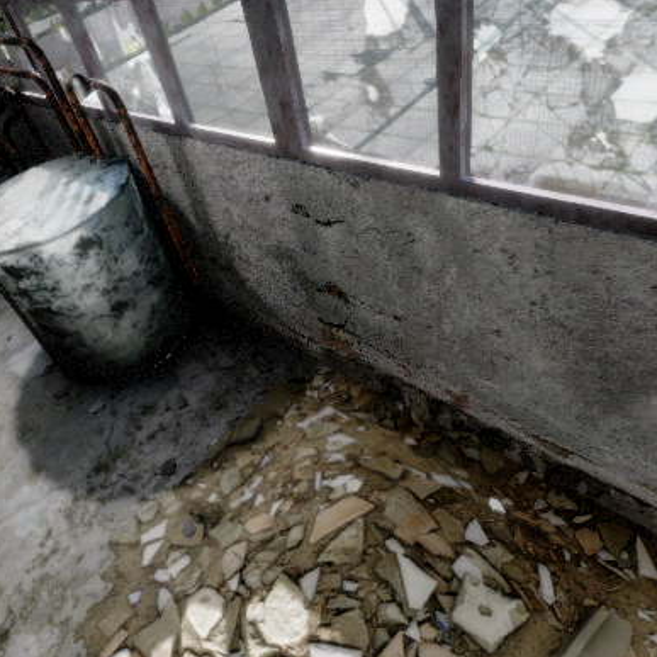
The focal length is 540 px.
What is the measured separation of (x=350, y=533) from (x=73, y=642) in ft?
8.78

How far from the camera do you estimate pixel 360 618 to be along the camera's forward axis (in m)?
3.56

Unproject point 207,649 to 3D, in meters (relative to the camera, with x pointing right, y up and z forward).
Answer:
(-0.92, -2.43, 3.98)

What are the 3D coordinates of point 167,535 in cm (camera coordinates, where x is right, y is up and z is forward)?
(-155, -198, 499)

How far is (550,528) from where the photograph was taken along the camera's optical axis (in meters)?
4.51

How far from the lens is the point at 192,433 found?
583 cm

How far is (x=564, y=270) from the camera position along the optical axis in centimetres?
344

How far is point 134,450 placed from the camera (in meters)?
5.78

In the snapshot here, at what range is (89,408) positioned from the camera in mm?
6334

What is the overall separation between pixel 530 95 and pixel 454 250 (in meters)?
7.68

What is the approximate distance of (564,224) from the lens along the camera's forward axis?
10.6ft

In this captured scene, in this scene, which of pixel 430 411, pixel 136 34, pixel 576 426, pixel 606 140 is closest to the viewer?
pixel 576 426

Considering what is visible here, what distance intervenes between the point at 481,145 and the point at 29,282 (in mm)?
7237

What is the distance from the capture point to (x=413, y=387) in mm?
5346

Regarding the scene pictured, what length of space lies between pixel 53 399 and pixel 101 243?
2380mm

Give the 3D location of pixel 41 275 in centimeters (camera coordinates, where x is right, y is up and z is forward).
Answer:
(-298, 54, 531)

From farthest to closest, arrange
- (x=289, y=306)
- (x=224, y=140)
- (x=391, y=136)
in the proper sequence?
(x=391, y=136), (x=289, y=306), (x=224, y=140)

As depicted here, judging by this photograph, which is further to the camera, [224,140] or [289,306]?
[289,306]

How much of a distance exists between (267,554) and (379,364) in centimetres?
216

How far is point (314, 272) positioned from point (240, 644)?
123 inches

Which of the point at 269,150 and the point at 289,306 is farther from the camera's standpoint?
the point at 289,306

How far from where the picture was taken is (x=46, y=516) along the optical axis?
533cm

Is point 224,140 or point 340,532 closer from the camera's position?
point 340,532
